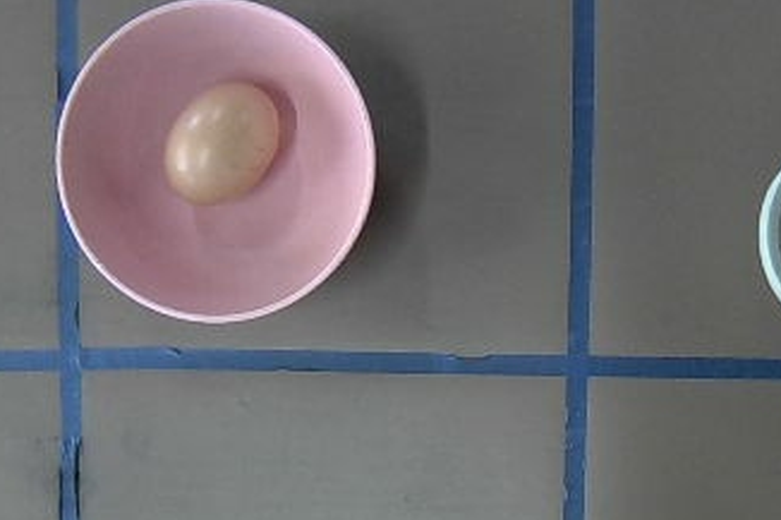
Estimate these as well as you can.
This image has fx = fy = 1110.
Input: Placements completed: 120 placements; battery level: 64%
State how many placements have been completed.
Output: 120 placements have been completed.
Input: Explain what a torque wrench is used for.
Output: A torque wrench is used to tighten bolts or nuts to a specific torque.
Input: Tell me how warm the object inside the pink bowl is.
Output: Can't tell from a photo.
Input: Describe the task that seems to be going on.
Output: The robot seems to be picking up or placing an egg-like object in a bowl on a taped grid.
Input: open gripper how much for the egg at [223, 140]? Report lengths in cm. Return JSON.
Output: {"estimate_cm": 6.0}
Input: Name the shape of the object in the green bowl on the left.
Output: The bowl on the left is pink; its object is egg-shaped.
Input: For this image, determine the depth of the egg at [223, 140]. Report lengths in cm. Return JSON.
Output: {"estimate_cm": 49.5}
